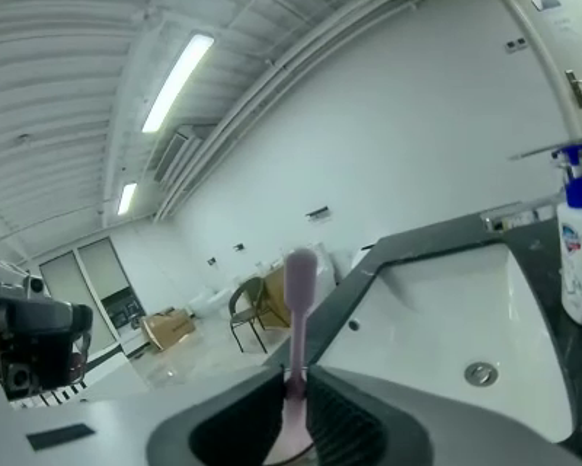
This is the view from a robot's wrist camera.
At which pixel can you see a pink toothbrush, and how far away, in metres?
(301, 299), 0.10 m
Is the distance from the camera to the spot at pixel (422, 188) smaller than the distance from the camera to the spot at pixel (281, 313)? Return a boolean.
True
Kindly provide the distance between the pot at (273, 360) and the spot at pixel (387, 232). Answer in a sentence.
No pot in view, so I can't say.
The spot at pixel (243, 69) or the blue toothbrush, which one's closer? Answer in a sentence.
I don't see a blue toothbrush.
